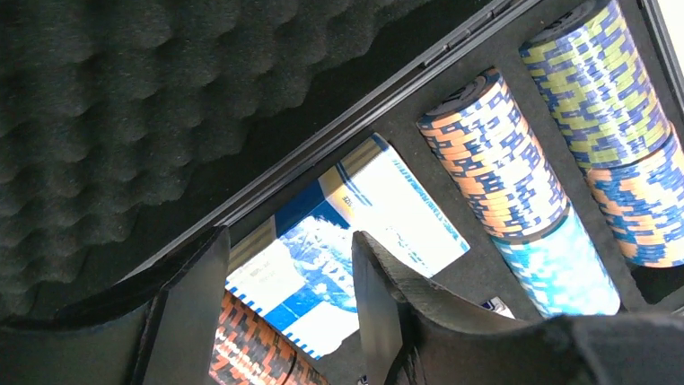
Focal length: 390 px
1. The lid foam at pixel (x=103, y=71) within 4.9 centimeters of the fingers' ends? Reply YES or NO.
NO
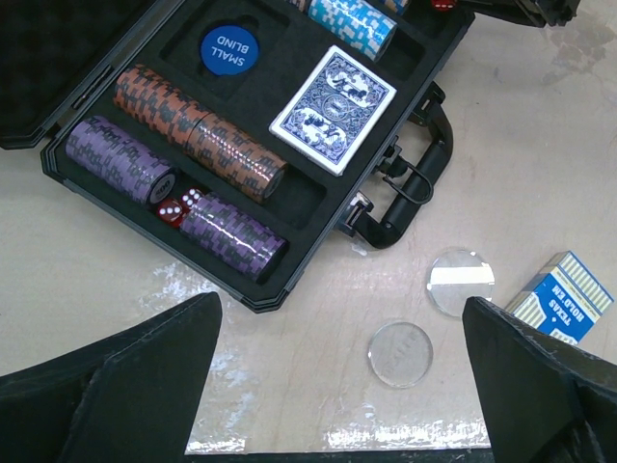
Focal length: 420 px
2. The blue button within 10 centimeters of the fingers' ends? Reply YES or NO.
NO
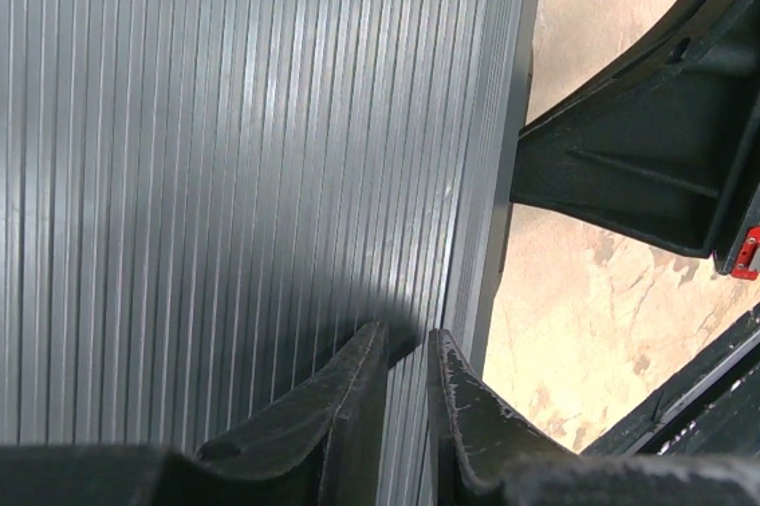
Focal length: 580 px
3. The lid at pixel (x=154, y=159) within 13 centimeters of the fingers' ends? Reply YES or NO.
YES
